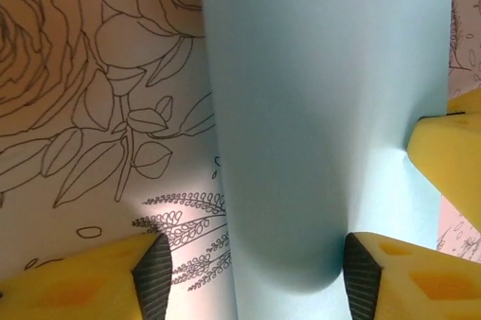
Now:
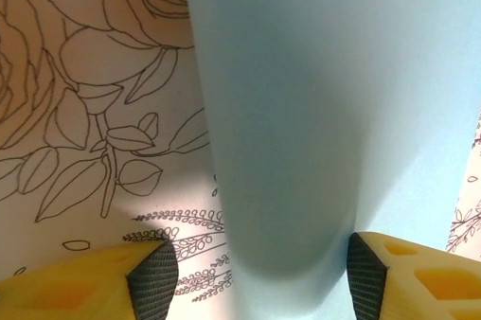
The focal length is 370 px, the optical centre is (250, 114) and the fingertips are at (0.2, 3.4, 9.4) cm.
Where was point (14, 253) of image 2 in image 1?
[28, 242]
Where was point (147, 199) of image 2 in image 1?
[157, 182]
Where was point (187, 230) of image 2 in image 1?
[188, 214]
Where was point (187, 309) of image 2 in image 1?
[185, 298]
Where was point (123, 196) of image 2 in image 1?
[136, 179]
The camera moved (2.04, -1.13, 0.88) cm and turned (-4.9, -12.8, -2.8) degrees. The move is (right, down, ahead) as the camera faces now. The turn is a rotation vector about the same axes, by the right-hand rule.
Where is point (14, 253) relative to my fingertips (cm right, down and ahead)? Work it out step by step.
Same point in image 1: (28, 242)
Lens distortion: small
Corrected for the turn = (28, 242) rotated by (4.9, 12.8, 2.8) degrees = (128, 189)
Shift in x = 128 − 14 = 114 px
Pixels from centre = 128 − 250 = -122 px
Depth = (focal length × move right − pixels from centre × move ahead) ÷ shift = (370 × 2.04 − (-122) × 0.88) ÷ 114 = (754.8 − (-107.36)) ÷ 114 = 862.16 ÷ 114 = 7.6 cm
Right of the camera = (x − centre x) × depth ÷ focal length = (14 − 250) × 7.6 ÷ 370 = -4.8 cm
Down from the camera = (y − centre y) × depth ÷ focal length = (253 − 114) × 7.6 ÷ 370 = 2.9 cm
From the fingertips = (right, down, depth) − fingertips = (-4.8, 2.9, 7.6) − (0.2, 3.4, 9.4) = (-5.0, -0.5, -1.8) cm
Between the fingers? no
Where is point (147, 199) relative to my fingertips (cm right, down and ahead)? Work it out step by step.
Same point in image 1: (157, 182)
Lens distortion: small
Corrected for the turn = (157, 182) rotated by (4.9, 12.8, 2.8) degrees = (240, 146)
Shift in x = 240 − 147 = 93 px
Pixels from centre = 240 − 250 = -10 px
Depth = (focal length × move right − pixels from centre × move ahead) ÷ shift = (370 × 2.04 − (-10) × 0.88) ÷ 93 = (754.8 − (-8.8)) ÷ 93 = 763.6 ÷ 93 = 8.2 cm
Right of the camera = (x − centre x) × depth ÷ focal length = (147 − 250) × 8.2 ÷ 370 = -2.3 cm
Down from the camera = (y − centre y) × depth ÷ focal length = (199 − 114) × 8.2 ÷ 370 = 1.9 cm
From the fingertips = (right, down, depth) − fingertips = (-2.3, 1.9, 8.2) − (0.2, 3.4, 9.4) = (-2.5, -1.5, -1.2) cm
Between the fingers? no
